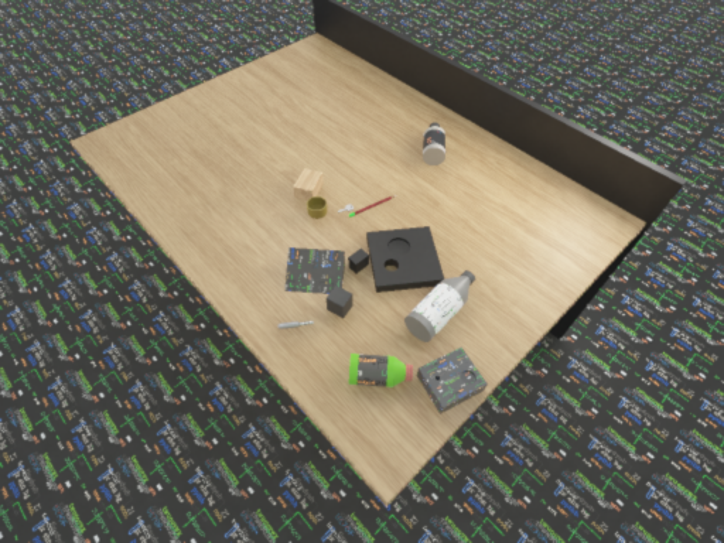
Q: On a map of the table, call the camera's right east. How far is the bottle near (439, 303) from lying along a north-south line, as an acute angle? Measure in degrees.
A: 42
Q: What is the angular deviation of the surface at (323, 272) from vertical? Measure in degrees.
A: 62
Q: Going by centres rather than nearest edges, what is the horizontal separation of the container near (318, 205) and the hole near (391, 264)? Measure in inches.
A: 10
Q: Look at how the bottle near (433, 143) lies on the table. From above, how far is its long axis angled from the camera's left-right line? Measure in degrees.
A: 84
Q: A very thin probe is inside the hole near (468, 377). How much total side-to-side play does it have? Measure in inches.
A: 1
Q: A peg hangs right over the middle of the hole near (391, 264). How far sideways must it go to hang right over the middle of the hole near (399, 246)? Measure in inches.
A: 2
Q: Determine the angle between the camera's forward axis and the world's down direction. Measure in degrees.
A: 36
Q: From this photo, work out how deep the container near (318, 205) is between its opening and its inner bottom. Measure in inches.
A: 1
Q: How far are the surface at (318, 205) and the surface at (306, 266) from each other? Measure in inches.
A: 8
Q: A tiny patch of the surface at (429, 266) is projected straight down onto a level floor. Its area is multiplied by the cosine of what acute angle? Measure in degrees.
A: 0
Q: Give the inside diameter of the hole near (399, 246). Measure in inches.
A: 2
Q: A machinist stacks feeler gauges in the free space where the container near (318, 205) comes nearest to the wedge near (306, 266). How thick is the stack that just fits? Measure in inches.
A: 5
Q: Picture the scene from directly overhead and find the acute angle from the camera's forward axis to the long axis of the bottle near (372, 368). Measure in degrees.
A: 87
